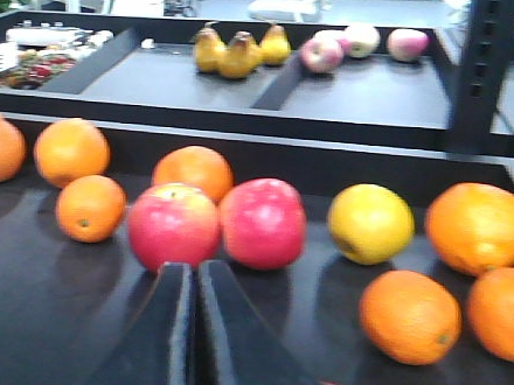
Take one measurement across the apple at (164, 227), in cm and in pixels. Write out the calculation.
Real size ≈ 9.0 cm
Endpoints: (129, 232), (219, 220)
Size in the image = sqrt((219 - 129)^2 + (232 - 220)^2) = 91 px
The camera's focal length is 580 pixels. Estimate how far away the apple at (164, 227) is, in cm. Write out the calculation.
Distance = focal length * real size / size in the image = 580 * 9.0 / 91 = 57.4 cm
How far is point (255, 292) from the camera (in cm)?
57.2
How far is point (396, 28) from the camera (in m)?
1.388
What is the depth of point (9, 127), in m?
0.794
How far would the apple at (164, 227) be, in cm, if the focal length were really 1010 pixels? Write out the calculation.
Distance = focal length * real size / size in the image = 1010 * 9.0 / 91 = 99.9 cm
